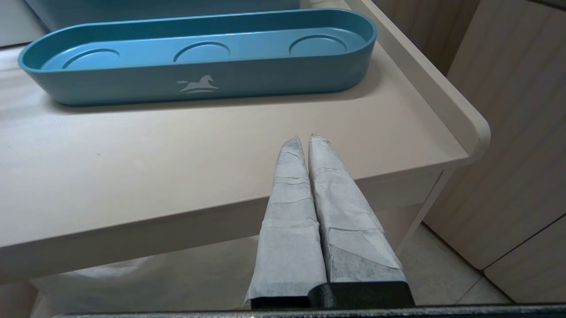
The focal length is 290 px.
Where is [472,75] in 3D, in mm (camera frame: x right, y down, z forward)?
(416, -191, 624)

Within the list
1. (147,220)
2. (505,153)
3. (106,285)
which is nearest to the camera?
(147,220)

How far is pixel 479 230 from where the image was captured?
0.813m

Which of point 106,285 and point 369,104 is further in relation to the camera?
point 106,285

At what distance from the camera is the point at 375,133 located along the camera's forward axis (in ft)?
0.885

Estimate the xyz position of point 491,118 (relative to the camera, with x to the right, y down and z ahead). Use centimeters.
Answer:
(46.2, -9.6, 63.1)

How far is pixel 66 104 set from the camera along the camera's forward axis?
0.321 meters

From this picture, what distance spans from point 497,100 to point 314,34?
49.3cm

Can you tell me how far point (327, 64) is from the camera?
282mm

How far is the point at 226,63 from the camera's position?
0.279 meters

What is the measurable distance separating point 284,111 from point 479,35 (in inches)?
20.80

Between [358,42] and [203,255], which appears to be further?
[203,255]

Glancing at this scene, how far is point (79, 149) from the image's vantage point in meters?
0.279

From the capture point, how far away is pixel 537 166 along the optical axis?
0.601m

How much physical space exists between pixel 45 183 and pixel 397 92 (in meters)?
0.352

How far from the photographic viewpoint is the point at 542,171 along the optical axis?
23.53 inches

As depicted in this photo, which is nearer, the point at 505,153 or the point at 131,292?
the point at 131,292

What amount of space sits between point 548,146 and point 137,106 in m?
0.737

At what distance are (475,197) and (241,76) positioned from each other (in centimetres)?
76.2

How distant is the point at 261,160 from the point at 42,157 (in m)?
0.216

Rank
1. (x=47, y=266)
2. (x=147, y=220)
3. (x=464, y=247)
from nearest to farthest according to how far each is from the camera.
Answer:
(x=147, y=220) < (x=47, y=266) < (x=464, y=247)

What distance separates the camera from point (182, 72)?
0.287 metres

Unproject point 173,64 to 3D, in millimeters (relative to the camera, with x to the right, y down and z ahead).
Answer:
(-109, -96, 280)
